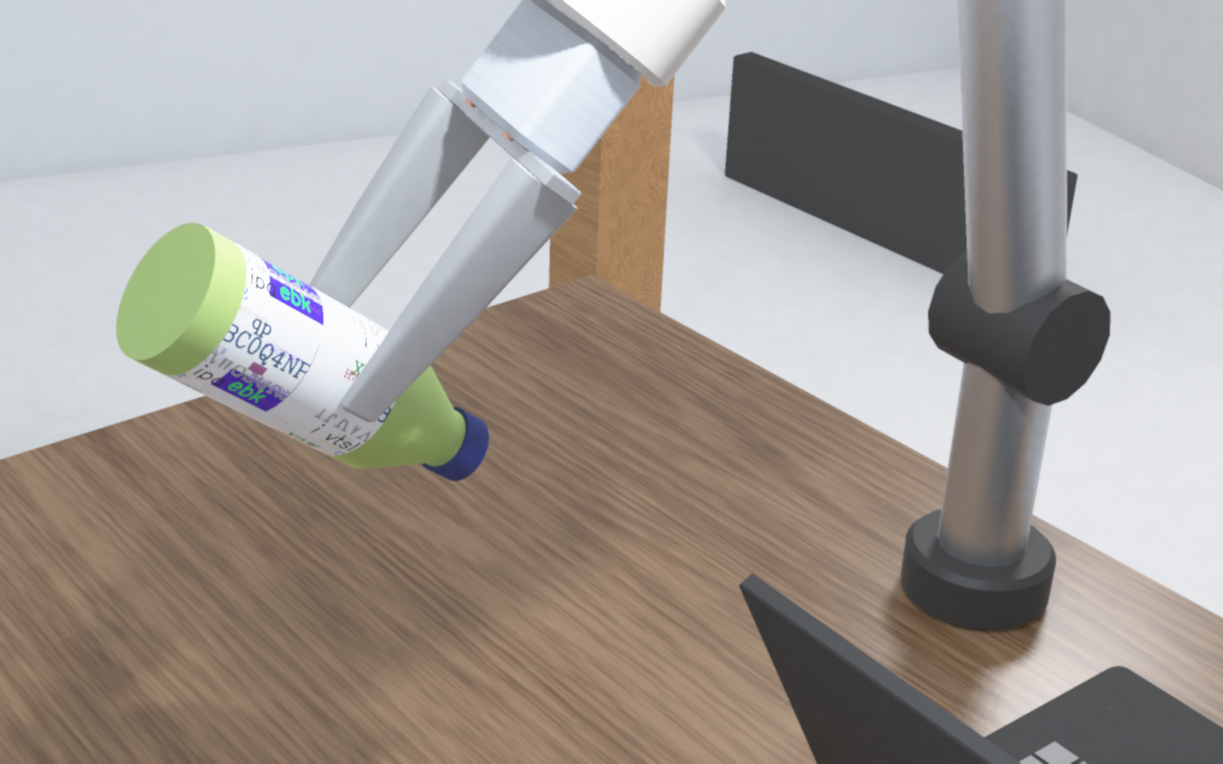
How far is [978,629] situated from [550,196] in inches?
18.77

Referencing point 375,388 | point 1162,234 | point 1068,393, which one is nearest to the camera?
point 375,388

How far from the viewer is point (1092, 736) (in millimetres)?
918

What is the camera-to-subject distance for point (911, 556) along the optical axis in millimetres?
1028

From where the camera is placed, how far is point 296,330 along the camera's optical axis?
0.663 meters

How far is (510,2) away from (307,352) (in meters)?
3.545

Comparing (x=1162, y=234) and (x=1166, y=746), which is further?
(x=1162, y=234)

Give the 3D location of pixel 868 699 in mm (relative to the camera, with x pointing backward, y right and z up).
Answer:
(-697, 103, -127)

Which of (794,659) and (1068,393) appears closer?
(794,659)

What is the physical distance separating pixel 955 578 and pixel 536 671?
24.7 centimetres

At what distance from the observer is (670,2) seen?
656mm

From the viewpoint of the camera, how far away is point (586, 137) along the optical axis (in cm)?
67.7

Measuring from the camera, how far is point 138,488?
1.117 metres

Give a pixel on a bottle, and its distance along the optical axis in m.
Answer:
[282, 355], 0.660 m

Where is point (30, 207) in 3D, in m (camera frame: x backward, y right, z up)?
(-3.660, -1.216, 0.365)

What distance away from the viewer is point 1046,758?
90.0cm

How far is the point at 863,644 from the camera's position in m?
1.002

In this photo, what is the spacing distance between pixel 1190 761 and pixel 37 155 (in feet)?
10.956
